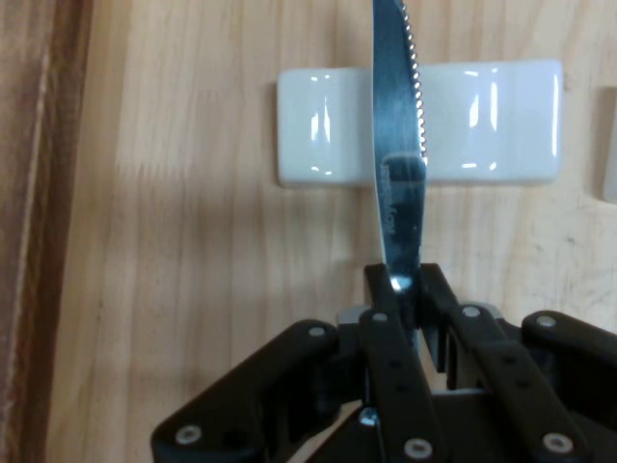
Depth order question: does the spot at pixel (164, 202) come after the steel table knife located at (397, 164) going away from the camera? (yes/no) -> Yes.
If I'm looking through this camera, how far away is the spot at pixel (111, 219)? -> 9.6 inches.
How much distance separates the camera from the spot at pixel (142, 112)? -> 9.6 inches.
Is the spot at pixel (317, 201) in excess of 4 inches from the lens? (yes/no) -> Yes.
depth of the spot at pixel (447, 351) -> 6.0 inches.
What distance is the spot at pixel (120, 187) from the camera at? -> 9.6 inches.
